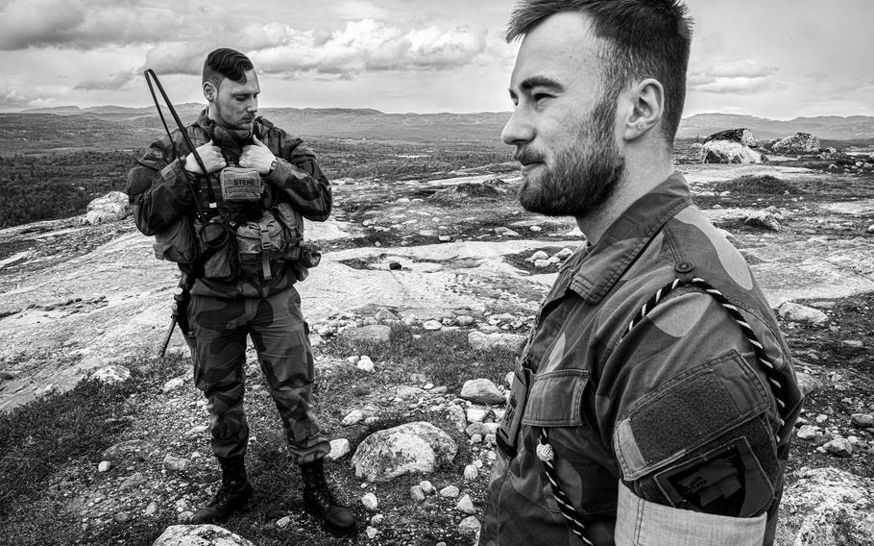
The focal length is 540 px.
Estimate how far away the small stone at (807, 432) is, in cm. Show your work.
Edge pixels: (796, 432), (822, 432)
Physical span ≈ 18.7 cm
Apparent span = 822 − 796 = 26 px
Distance = focal length × physical span ÷ apparent span = 540 × 18.7 ÷ 26 = 388.4 cm
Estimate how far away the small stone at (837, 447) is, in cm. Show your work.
Edge pixels: (822, 447), (852, 447)
Physical span ≈ 20.6 cm
Apparent span = 852 − 822 = 30 px
Distance = focal length × physical span ÷ apparent span = 540 × 20.6 ÷ 30 = 370.8 cm
